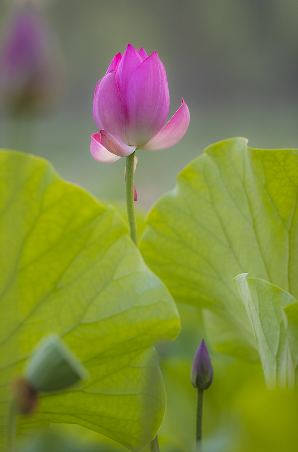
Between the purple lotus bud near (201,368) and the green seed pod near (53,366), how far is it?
Going straight from the green seed pod near (53,366) to the purple lotus bud near (201,368) covers 12.3 inches.

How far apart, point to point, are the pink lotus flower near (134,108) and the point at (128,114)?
The pink lotus flower near (134,108) and the point at (128,114) are 0.5 inches apart.

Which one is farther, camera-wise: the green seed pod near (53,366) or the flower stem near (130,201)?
Out of the green seed pod near (53,366) and the flower stem near (130,201), the one further from the camera is the flower stem.

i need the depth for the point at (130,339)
Measured from the camera, the point at (130,339) is 27.7 inches away.

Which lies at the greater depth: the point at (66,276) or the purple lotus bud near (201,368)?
Of the point at (66,276) and the purple lotus bud near (201,368), the camera is farther from the purple lotus bud near (201,368).

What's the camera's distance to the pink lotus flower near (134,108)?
The estimated depth of the pink lotus flower near (134,108) from the camera is 28.6 inches.

